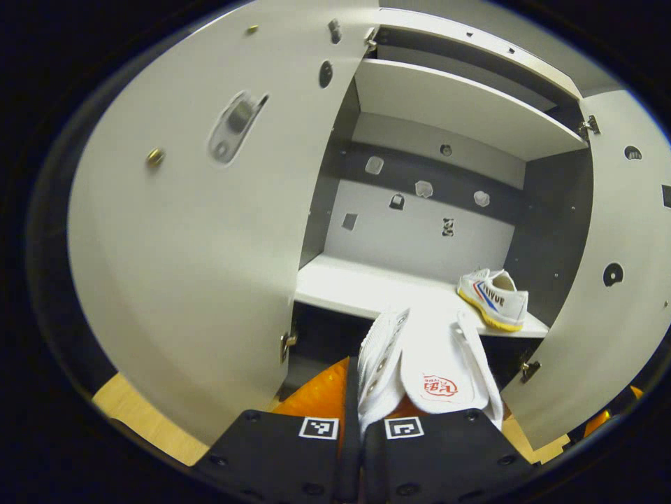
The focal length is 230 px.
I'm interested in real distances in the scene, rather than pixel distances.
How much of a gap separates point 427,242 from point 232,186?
1.579ft

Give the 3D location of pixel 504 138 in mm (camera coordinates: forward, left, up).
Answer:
(348, -387, 311)

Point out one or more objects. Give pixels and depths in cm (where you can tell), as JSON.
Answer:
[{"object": "white shoe", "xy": [436, 364]}, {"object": "yellow sole", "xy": [502, 325], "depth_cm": 23.3}]

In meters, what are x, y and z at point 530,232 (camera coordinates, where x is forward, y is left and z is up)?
(0.376, -0.456, 0.058)

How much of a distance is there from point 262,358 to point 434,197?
1.633ft

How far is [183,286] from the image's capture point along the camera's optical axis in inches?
4.01

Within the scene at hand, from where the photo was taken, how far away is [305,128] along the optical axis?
19.0 centimetres

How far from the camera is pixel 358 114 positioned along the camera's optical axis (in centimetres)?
44.4

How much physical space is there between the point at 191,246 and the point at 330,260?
0.424 meters

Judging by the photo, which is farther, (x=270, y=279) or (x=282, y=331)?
(x=282, y=331)

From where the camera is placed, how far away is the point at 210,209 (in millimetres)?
111

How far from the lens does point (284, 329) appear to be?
0.304 metres

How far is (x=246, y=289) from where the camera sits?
0.178 meters

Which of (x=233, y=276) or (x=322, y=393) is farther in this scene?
(x=233, y=276)

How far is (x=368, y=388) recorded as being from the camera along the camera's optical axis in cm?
9.2

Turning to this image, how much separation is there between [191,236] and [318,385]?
0.107 m

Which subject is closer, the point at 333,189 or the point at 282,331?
the point at 282,331

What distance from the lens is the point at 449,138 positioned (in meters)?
0.424
